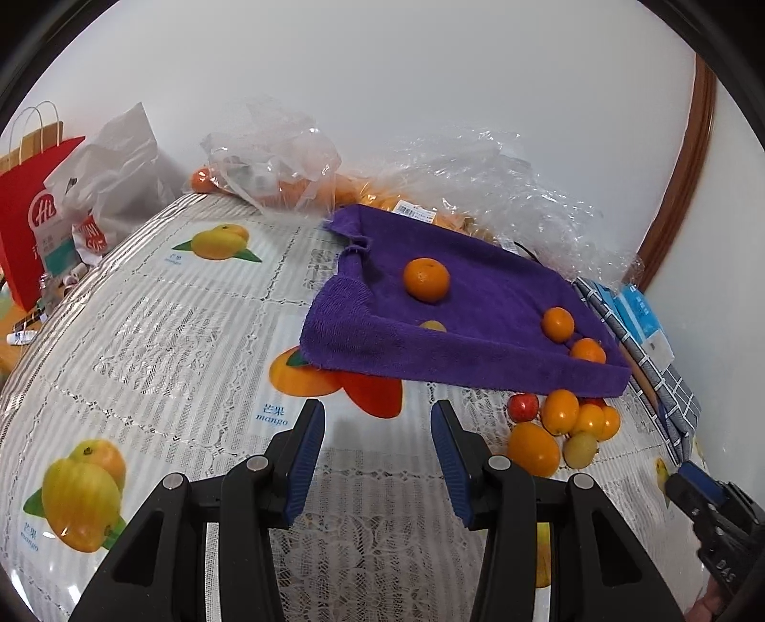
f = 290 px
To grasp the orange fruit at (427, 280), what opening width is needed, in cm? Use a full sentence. To fit around the orange fruit at (427, 280), the fingers should spread 4.3cm.
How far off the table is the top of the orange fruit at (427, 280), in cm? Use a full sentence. Measured up from the table, the highest point of the orange fruit at (427, 280) is at 3.6cm.
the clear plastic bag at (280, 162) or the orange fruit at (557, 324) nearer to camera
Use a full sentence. Between the clear plastic bag at (280, 162) and the orange fruit at (557, 324), the one closer to the camera is the clear plastic bag.
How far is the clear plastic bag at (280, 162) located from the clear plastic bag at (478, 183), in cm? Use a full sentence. The actual distance between the clear plastic bag at (280, 162) and the clear plastic bag at (478, 183) is close to 33.1cm.
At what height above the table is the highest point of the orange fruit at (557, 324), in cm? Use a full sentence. Measured up from the table, the highest point of the orange fruit at (557, 324) is at 3.5cm.
